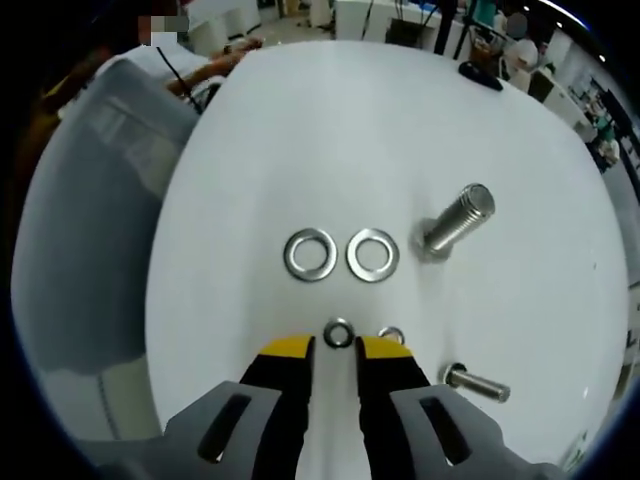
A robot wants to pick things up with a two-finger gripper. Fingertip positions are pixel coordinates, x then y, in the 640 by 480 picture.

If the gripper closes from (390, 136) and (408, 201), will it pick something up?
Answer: No

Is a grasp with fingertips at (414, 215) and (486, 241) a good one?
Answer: Yes

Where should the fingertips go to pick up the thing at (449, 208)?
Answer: [[454, 195], [459, 258]]

